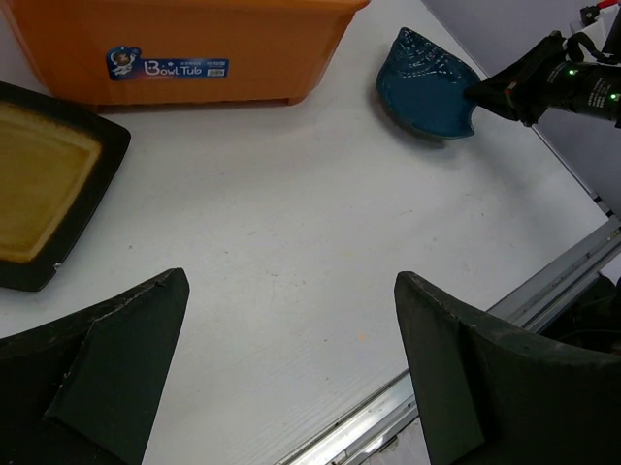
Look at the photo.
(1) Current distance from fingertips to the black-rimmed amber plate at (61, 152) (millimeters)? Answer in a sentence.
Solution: The straight-line distance between the gripper tips and the black-rimmed amber plate at (61, 152) is 358 millimeters.
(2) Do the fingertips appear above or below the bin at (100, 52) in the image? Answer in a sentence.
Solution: In the image, the fingertips are below the bin at (100, 52).
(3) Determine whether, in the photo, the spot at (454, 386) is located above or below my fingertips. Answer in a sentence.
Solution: The spot at (454, 386) appears below the fingertips in the photo.
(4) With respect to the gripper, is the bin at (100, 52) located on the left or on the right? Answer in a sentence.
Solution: In the photo, the bin at (100, 52) is found to the left of the gripper.
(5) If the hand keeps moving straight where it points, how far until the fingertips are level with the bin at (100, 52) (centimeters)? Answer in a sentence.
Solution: To be level with the bin at (100, 52), the gripper must still advance 26.7 centimeters.
